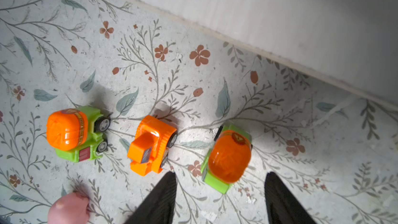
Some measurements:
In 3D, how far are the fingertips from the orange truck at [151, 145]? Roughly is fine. 63 mm
